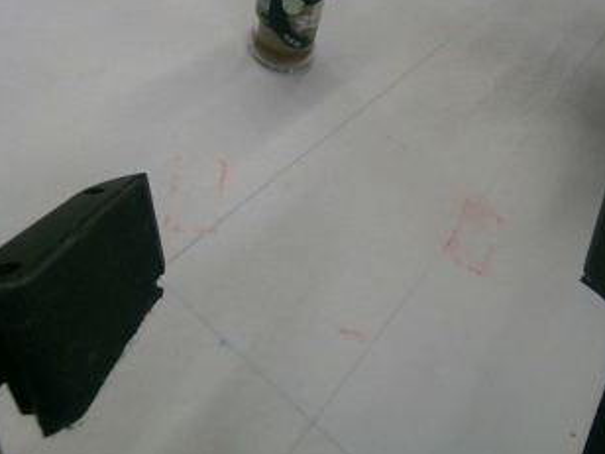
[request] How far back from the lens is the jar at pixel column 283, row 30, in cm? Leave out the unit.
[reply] 23.9
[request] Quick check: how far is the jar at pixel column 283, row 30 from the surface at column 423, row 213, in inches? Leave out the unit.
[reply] 5.0
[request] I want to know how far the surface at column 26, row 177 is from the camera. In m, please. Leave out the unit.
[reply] 0.203
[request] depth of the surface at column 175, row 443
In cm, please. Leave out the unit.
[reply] 16.1
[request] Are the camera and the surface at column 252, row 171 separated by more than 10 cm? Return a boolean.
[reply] True
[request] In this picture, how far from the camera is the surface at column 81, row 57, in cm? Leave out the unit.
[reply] 24.4
